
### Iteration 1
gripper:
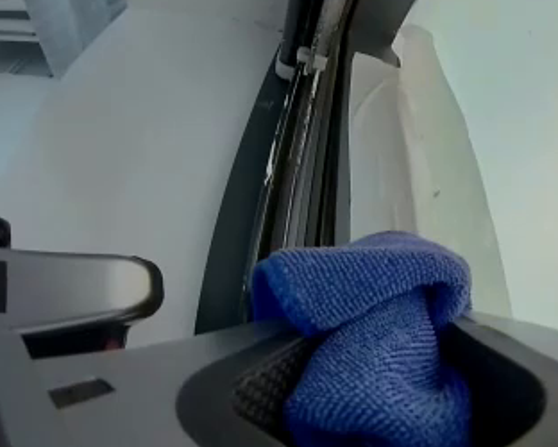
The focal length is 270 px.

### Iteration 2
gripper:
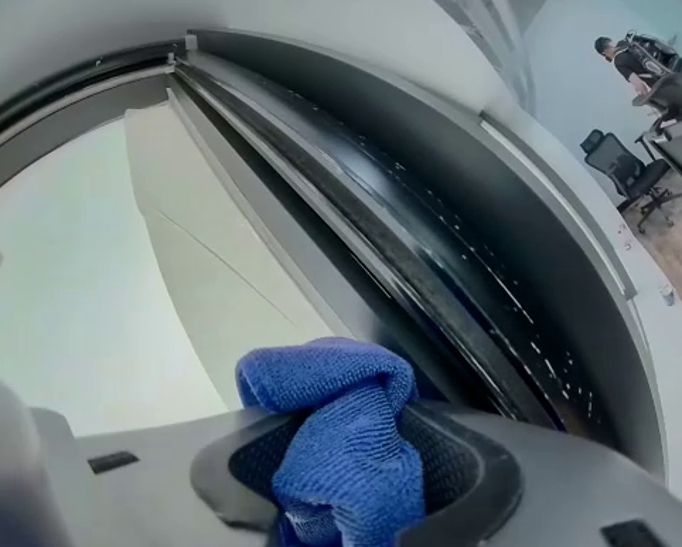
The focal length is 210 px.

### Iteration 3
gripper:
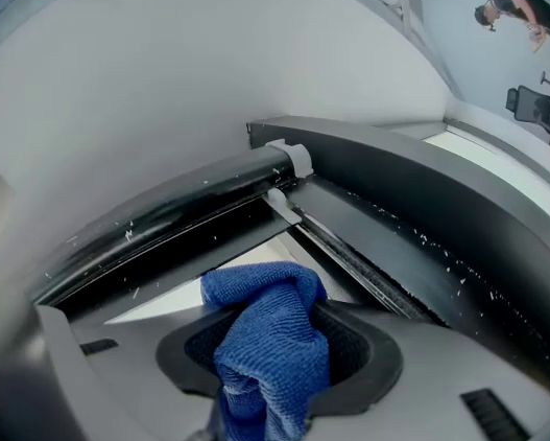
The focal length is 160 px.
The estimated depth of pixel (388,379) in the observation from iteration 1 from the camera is 8 centimeters.
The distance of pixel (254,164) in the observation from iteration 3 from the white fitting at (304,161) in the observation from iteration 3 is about 4 centimeters.
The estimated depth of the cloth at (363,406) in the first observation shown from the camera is 7 centimeters.
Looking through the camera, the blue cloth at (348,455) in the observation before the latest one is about 6 centimeters away.
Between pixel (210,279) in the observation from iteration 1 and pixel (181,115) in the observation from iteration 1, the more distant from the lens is pixel (181,115) in the observation from iteration 1.
